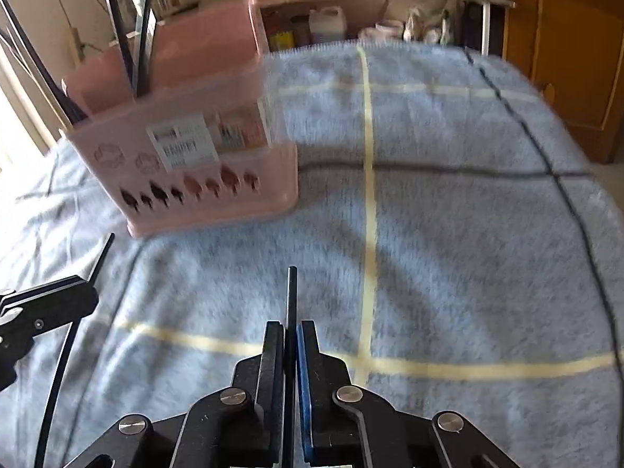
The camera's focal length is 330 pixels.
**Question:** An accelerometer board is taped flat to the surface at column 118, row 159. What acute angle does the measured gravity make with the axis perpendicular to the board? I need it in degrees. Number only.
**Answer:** 88

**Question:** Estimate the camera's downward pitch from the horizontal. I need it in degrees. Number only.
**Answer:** 49

